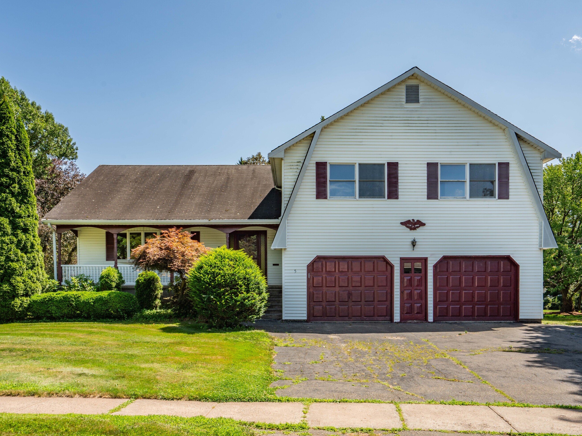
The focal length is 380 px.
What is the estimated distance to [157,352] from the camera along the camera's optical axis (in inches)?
340

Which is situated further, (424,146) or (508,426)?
(424,146)

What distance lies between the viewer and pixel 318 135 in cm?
1365

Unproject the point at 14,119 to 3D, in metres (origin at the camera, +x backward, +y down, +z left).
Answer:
(-14.17, -3.73, 10.47)

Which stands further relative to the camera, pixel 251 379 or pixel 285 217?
pixel 285 217

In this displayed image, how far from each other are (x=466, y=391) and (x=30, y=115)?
136ft

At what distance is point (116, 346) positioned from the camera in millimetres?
9221

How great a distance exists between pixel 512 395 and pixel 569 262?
58.8 ft

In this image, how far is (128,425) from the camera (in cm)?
481

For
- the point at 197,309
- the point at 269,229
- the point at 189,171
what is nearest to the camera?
the point at 197,309

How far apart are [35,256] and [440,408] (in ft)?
47.7

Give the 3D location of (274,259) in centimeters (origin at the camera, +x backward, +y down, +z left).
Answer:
(-1851, 203, 80)

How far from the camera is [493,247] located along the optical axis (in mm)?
13849

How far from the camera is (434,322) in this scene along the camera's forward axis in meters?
13.7

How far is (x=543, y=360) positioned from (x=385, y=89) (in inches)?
382

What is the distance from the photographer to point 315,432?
492cm

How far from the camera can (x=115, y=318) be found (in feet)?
45.1

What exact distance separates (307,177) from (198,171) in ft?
33.2

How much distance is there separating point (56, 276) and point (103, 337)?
29.4 ft

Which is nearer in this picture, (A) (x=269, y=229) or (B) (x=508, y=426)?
(B) (x=508, y=426)

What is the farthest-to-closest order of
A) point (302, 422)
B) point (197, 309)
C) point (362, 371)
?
1. point (197, 309)
2. point (362, 371)
3. point (302, 422)

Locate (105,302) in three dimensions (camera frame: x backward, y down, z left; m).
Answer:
(-13.64, 3.08, 6.75)

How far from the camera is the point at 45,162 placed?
3623cm
